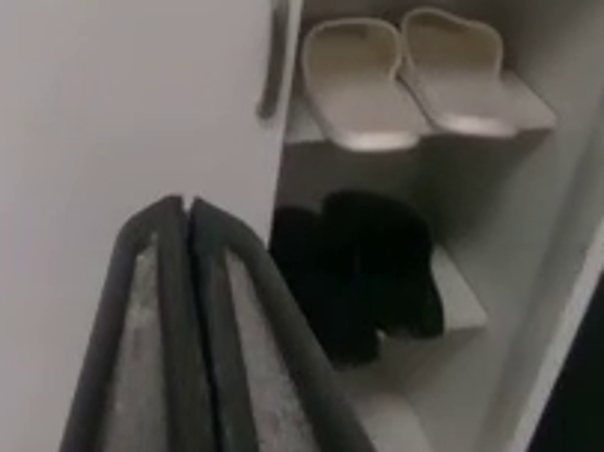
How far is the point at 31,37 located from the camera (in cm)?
55.0

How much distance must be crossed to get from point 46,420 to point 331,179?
42.1 cm

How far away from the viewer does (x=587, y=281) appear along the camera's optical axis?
789 millimetres

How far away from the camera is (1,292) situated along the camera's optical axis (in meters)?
0.643

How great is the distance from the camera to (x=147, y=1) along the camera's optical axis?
56.4 centimetres

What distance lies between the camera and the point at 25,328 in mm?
671

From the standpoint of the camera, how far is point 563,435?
42.69 inches

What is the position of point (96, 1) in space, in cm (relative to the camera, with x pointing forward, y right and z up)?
(55.3, -11.8, 12.8)

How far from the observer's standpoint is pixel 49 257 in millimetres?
642

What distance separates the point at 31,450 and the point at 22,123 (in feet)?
0.972

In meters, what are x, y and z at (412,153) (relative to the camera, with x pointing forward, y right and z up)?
(1.038, 0.104, 0.072)

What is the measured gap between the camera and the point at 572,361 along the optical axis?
1.058 meters

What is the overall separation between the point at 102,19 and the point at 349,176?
0.504m

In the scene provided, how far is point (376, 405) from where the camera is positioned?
108.3 centimetres

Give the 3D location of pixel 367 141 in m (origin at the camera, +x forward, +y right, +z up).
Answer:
(0.720, 0.041, 0.059)

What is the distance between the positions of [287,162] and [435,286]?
192mm
